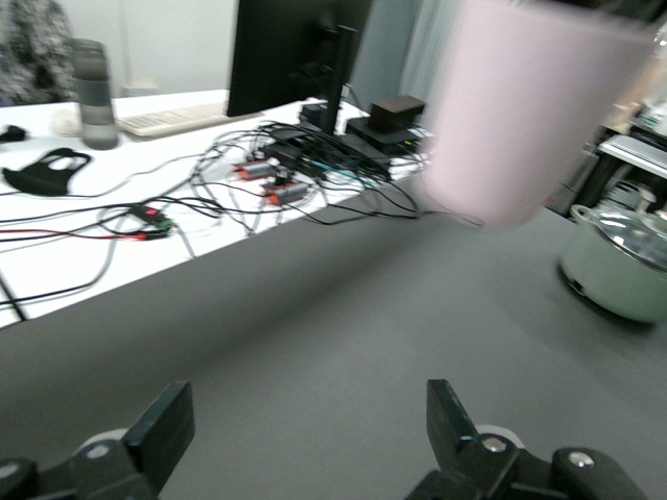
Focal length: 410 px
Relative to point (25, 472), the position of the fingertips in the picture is higher.
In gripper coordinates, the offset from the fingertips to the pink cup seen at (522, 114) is 81 millimetres right, 116 millimetres up and 2 millimetres back.
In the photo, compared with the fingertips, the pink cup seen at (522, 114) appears higher.
